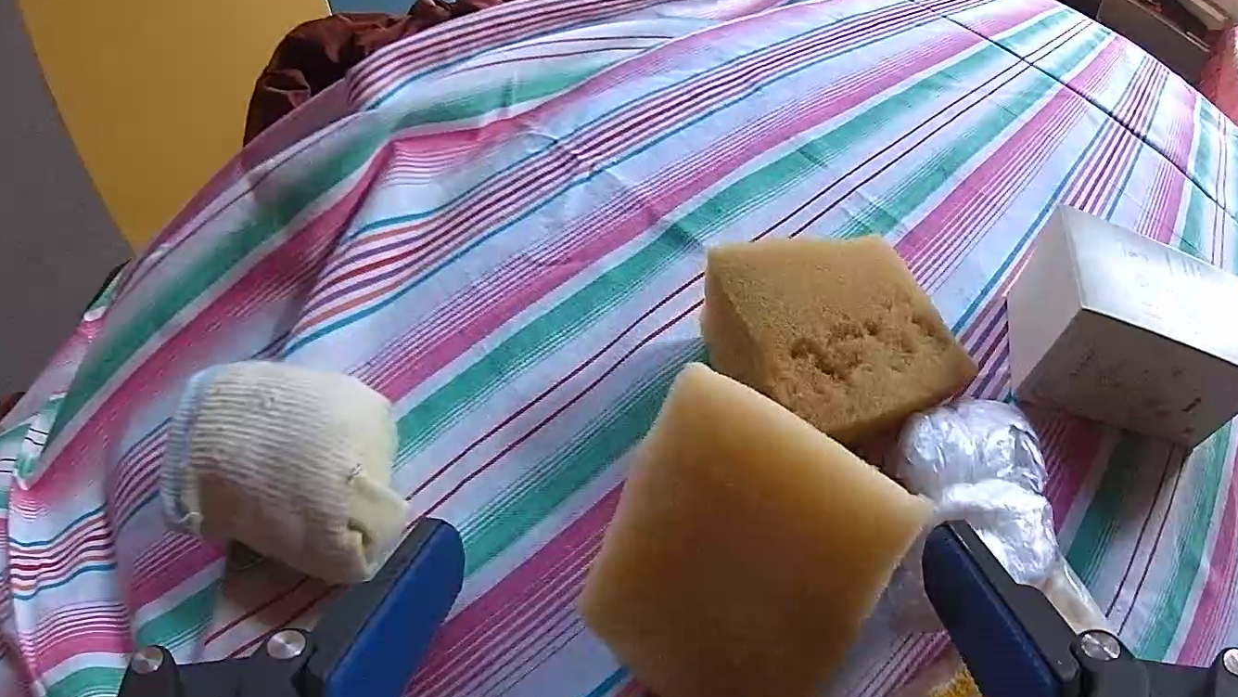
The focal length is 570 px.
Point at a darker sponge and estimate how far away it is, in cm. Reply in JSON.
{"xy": [836, 329], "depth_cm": 15.1}
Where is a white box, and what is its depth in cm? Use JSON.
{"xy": [1133, 340], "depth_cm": 13.5}
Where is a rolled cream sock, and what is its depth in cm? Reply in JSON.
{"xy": [279, 468], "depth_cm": 11.0}
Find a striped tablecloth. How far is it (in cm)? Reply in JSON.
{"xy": [603, 153], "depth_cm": 23.7}
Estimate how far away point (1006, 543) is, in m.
0.113
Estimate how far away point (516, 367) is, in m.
0.177
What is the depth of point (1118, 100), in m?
0.320
